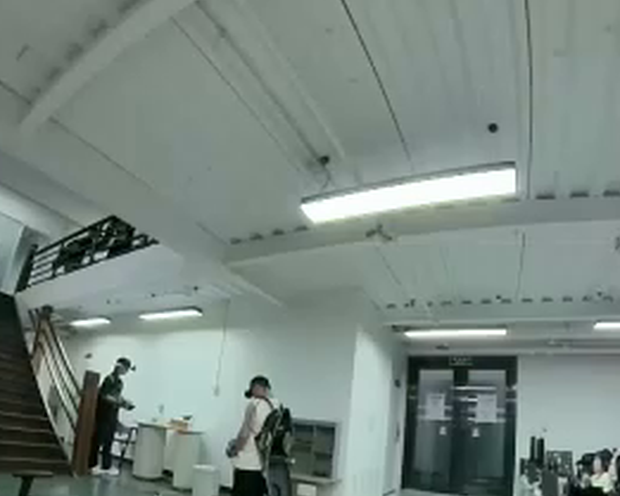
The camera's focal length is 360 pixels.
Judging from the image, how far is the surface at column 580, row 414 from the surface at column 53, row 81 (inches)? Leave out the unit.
254.8
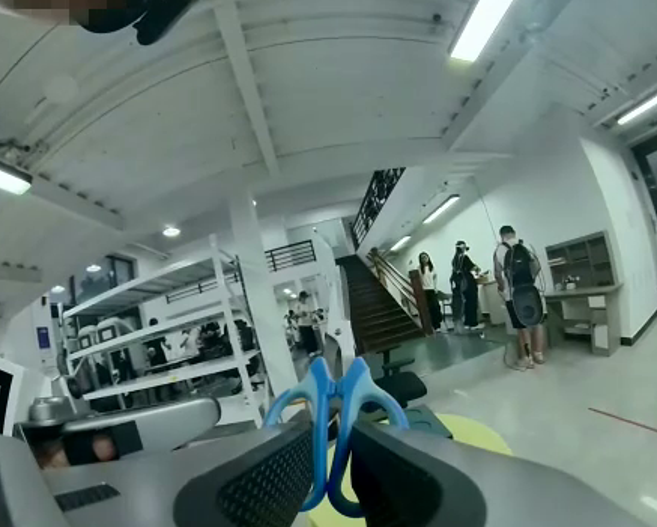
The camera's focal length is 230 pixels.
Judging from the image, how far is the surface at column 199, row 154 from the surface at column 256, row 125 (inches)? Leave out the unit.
25.0
